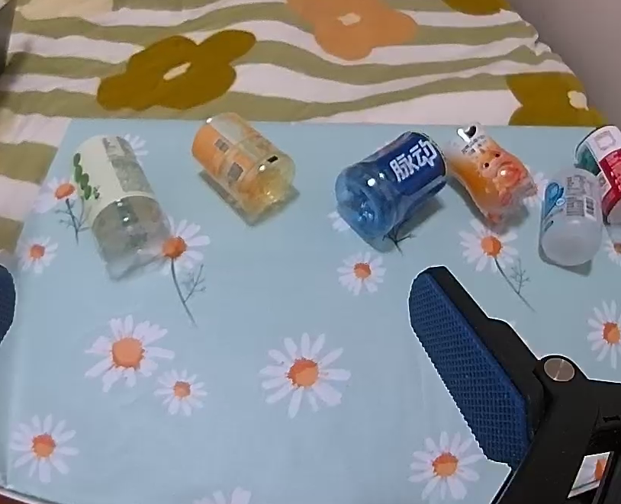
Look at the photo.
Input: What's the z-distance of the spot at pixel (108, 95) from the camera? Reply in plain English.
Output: Around 757 mm.
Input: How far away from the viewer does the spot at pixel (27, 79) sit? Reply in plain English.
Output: About 773 mm.
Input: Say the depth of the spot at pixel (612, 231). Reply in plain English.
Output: Depth: 441 mm.
